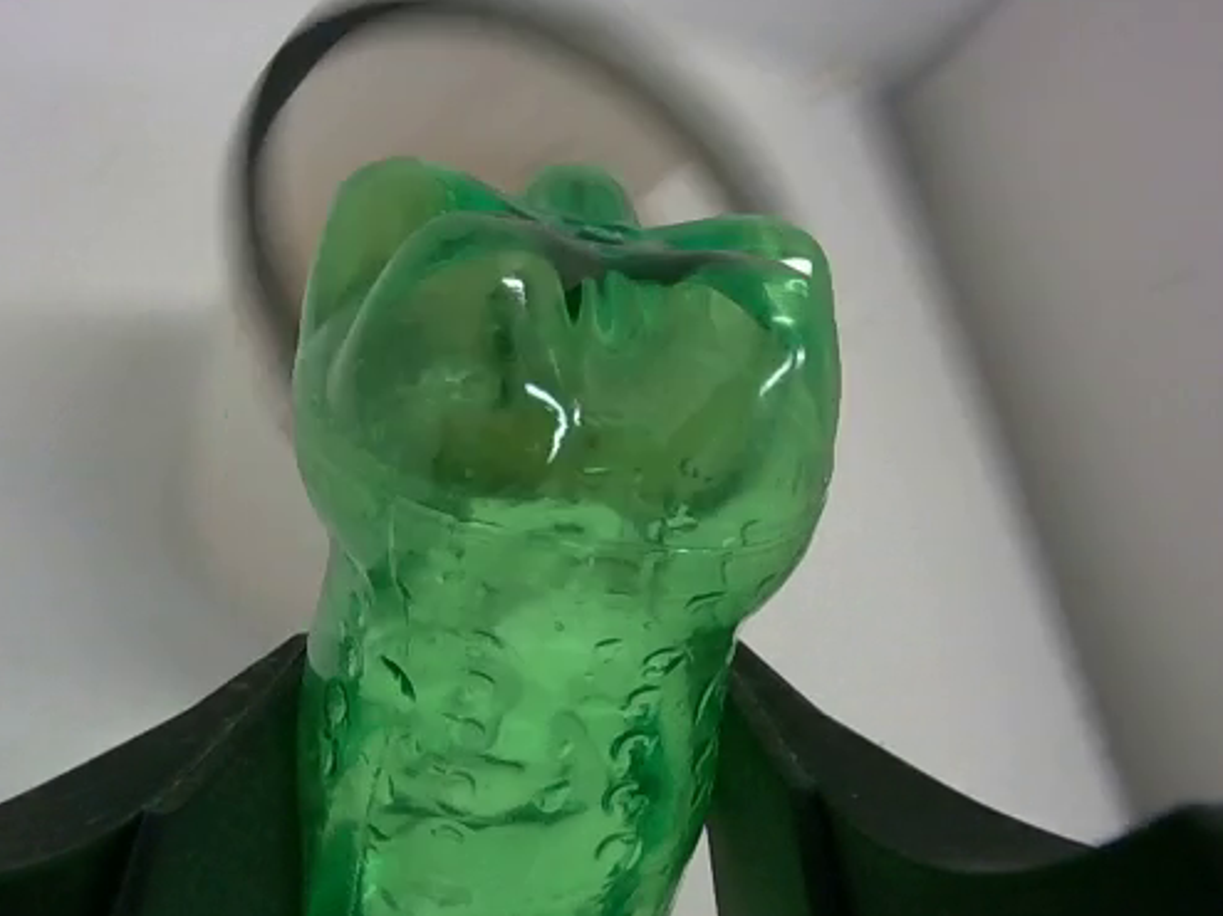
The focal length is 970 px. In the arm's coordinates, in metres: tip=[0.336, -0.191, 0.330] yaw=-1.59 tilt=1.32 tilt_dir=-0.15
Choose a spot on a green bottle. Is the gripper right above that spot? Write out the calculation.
Green bottle: at (558, 687)
Spot straight below the gripper: (191, 853)
Error right in the image ~ -0.015 m (measured in the arm's xy plane; from this camera angle, the point appears right of the landing spot)
Error up in the image ~ -0.017 m (measured in the arm's xy plane; from this camera angle, the point appears above the landing spot)
Image right, in the arm's axes = (cos(yaw), sin(yaw)) = (cos(-1.59), sin(-1.59)) = (-0.019, -1.000)
Image up, in the arm's axes = (-sin(yaw), cos(yaw)) = (1.000, -0.019)
Move = error right * image right + error up * image up = -0.015 * (-0.019, -1.000) + (-0.017) * (1.000, -0.019) = (-0.017, 0.015) m
New position = tip + move = (0.336, -0.191) + (-0.017, 0.015) = (0.319, -0.176) m
Distance to move = sqrt((-0.017)**2 + 0.015**2) = 0.023 m
Lined up (within 0.02 m)? 0.023 >= 0.02, so no
